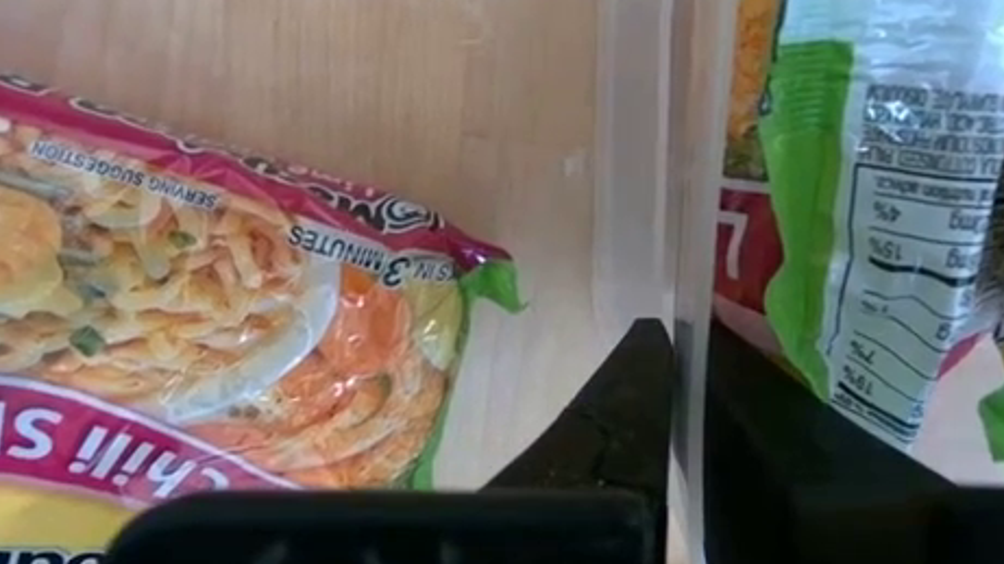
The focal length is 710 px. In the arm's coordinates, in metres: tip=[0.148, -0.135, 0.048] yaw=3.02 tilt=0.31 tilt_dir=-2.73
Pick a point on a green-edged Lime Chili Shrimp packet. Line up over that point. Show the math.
Green-edged Lime Chili Shrimp packet: pixel (900, 101)
Spot straight below the gripper: (569, 254)
Gap right in the picture ≈ 0.018 m
Gap up in the picture ≈ 0.037 m
Picture right, in the arm's axes = (cos(yaw), sin(yaw)) = (cos(3.02), sin(3.02)) = (-0.993, 0.121)
Picture up, in the arm's axes = (-sin(yaw), cos(yaw)) = (-0.121, -0.993)
Move = gap right * picture right + gap up * picture up = 0.018 * (-0.993, 0.121) + 0.037 * (-0.121, -0.993) = (-0.022, -0.035) m
Target = tip + move = (0.148, -0.135) + (-0.022, -0.035) = (0.126, -0.170) m
Distance to move = sqrt((-0.022)^2 + (-0.035)^2) = 0.041 m
Already lined up (within 0.02 m)? 0.041 >= 0.02, so no
